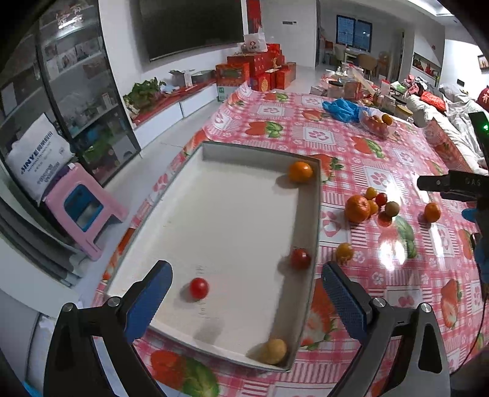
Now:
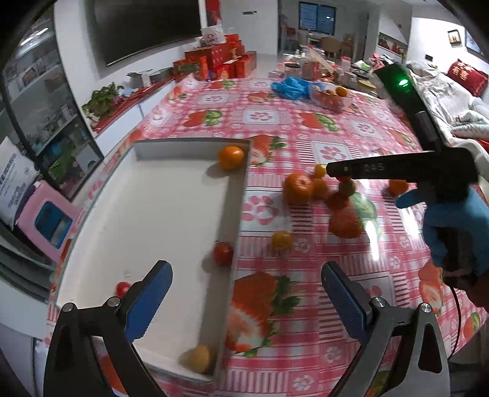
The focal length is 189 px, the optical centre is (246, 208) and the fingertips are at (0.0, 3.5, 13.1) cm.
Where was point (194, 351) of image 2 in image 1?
[268, 345]
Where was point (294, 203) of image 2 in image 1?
[354, 220]
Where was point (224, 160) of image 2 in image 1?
[294, 174]
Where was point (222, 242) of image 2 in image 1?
[300, 248]
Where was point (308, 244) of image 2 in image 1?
[363, 257]
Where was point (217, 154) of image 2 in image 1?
[288, 167]
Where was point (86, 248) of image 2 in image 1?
[149, 239]
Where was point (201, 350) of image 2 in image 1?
[277, 343]
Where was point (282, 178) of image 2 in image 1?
[342, 197]
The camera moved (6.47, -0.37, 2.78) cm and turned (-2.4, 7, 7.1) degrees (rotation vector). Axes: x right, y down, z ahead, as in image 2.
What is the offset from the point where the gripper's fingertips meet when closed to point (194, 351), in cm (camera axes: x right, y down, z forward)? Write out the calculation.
In image 1: (268, 345)
Lens distortion: too large to triangulate
Depth ≈ 12.2 cm
Right of the camera ≈ -4.4 cm
Down from the camera ≈ 12.1 cm
Offset = (right, down, depth) − fingertips = (-4.4, 12.1, 12.2) − (0.0, 3.5, 13.1) = (-4.4, 8.6, -0.9) cm
Between the fingers? no
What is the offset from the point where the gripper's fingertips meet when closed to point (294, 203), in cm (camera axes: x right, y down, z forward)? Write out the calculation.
In image 1: (354, 220)
Lens distortion: too large to triangulate
Depth ≈ 22.2 cm
Right of the camera ≈ 5.8 cm
Down from the camera ≈ -0.7 cm
Offset = (right, down, depth) − fingertips = (5.8, -0.7, 22.2) − (0.0, 3.5, 13.1) = (5.8, -4.2, 9.1) cm
Between the fingers? no
